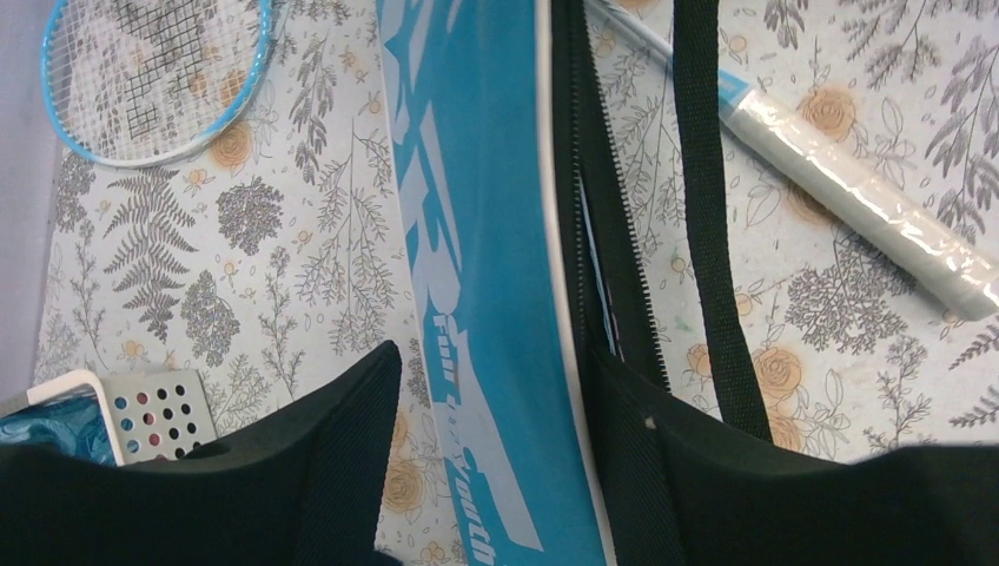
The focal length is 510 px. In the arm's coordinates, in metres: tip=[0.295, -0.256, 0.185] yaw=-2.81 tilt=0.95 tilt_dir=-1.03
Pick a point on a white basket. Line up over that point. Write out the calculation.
White basket: at (154, 406)
Where the gripper would land: (575, 331)
Gap right in the image ≈ -0.289 m
Gap up in the image ≈ -0.056 m
Image right, in the arm's axes = (cos(yaw), sin(yaw)) = (cos(-2.81), sin(-2.81)) = (-0.946, -0.326)
Image up, in the arm's axes = (-sin(yaw), cos(yaw)) = (0.326, -0.946)
Move = gap right × image right + gap up × image up = -0.289 × (-0.946, -0.326) + (-0.056) × (0.326, -0.946) = (0.255, 0.147) m
Goal = tip + move = (0.295, -0.256) + (0.255, 0.147) = (0.550, -0.109) m
Length of the move = √(0.255² + 0.147²) = 0.294 m
Already lined up (within 0.02 m)? 0.294 ≥ 0.02, so no
